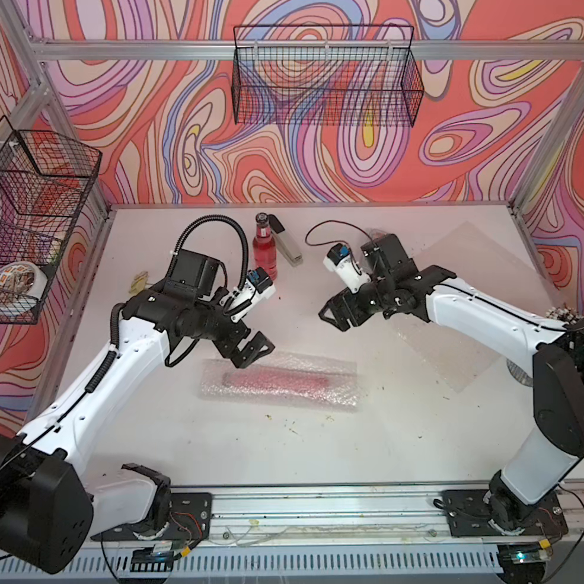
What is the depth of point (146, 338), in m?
0.525
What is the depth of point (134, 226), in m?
1.254
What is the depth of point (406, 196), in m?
1.260
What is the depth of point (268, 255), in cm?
99.9
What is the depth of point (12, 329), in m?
0.873
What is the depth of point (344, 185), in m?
1.224
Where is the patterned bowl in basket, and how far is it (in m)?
(18, 286), 0.732 m
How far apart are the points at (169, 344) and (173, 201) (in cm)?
77.1
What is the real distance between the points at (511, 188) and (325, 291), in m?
0.634
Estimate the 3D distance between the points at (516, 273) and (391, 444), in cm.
55.0
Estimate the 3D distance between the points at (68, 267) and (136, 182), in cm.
28.6
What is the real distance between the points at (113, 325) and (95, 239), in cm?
77.3
